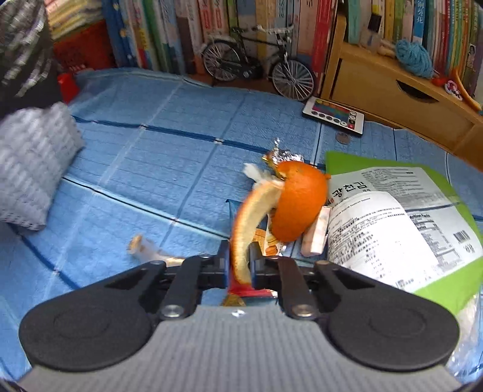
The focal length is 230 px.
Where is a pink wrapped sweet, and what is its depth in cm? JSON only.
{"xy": [315, 235], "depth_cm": 17.0}
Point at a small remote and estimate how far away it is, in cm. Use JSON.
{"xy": [333, 116], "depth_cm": 26.5}
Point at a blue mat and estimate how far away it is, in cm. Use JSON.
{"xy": [150, 169], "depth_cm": 23.6}
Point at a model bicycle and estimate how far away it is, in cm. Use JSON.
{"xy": [260, 66], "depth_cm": 28.6}
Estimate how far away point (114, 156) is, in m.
0.249
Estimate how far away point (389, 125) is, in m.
0.262
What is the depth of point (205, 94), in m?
0.303
